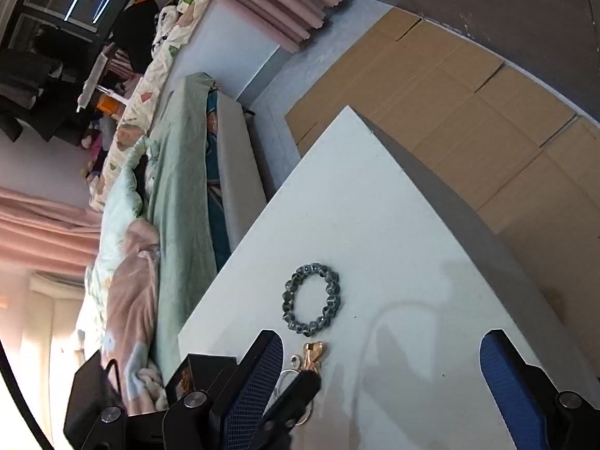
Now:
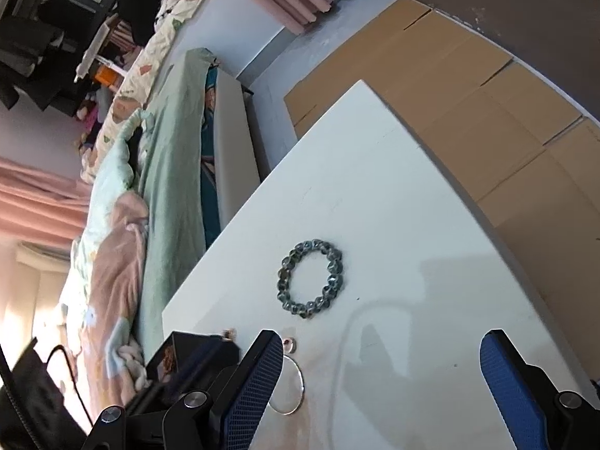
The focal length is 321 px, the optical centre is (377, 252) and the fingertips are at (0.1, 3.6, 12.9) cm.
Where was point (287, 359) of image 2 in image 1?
[293, 371]
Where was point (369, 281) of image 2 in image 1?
[366, 299]
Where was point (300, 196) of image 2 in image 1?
[300, 220]
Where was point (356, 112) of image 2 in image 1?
[346, 137]
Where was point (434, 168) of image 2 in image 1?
[420, 188]
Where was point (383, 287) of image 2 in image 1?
[381, 304]
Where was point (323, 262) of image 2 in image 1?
[321, 284]
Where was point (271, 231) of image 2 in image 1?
[276, 255]
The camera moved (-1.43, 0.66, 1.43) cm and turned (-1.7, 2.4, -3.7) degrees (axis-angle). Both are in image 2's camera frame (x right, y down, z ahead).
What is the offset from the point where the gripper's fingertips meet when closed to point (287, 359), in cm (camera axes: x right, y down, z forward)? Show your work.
Same point in image 1: (293, 371)
Lens distortion: too large to triangulate
Depth ≈ 23.9 cm
Right of the camera ≈ -7.2 cm
Down from the camera ≈ 8.6 cm
Offset = (right, down, depth) - fingertips = (-7.2, 8.6, 23.9) - (0.1, 3.6, 12.9) = (-7.3, 5.0, 11.0) cm
Is that point where the fingertips would close? no
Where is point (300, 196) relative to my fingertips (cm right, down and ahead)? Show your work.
Same point in image 1: (300, 220)
Lens distortion: small
With the camera's turn undone = (300, 220) rotated by (1.7, -2.4, 3.7) degrees = (288, 205)
Parallax in x = 288 - 300 = -12 px
Pixels from centre = 288 - 377 = -89 px
Depth = (focal length · move right - pixels from centre · move ahead) / parallax = (321 · (-1.43) - (-89) · 1.43) / (-12) = (-459.03 - (-127.27)) / (-12) = -331.76 / (-12) = 27.6 cm
Right of the camera ≈ -6.9 cm
Down from the camera ≈ -4.9 cm
Offset = (right, down, depth) - fingertips = (-6.9, -4.9, 27.6) - (0.1, 3.6, 12.9) = (-7.0, -8.5, 14.7) cm
Is that point where the fingertips would close? no
